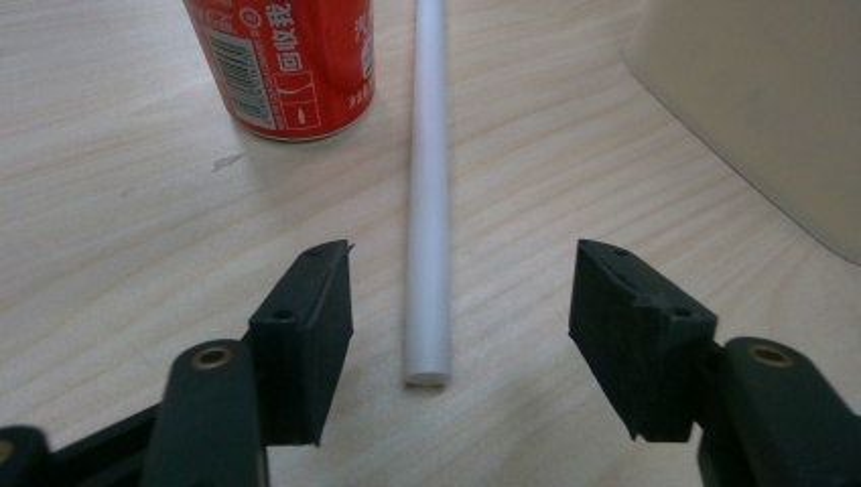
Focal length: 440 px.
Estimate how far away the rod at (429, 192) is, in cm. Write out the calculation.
Physical size: about 1.2 cm
Opposite edges: (411, 192), (447, 192)
Size in pixels = 447 - 411 = 36 px
Distance = focal length * physical size / size in pixels = 440 * 1.2 / 36 = 14.7 cm
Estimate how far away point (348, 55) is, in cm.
13.6
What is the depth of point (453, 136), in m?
0.166
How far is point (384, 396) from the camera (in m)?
0.115
